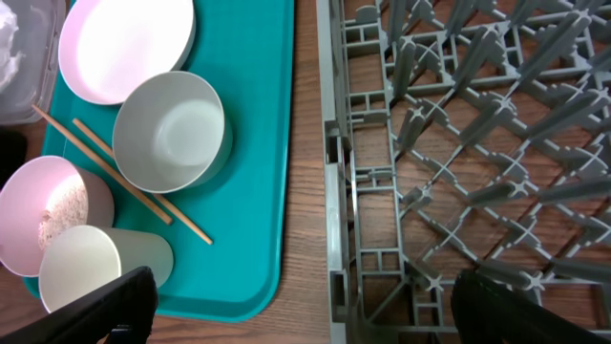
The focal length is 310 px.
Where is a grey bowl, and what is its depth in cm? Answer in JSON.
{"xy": [172, 129], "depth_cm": 33.8}
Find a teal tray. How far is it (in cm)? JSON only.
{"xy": [258, 191], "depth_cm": 31.0}
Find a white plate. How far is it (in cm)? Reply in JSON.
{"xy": [125, 43], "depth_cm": 38.1}
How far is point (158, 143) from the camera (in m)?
0.336
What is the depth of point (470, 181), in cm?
27.3
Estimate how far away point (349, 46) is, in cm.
30.3
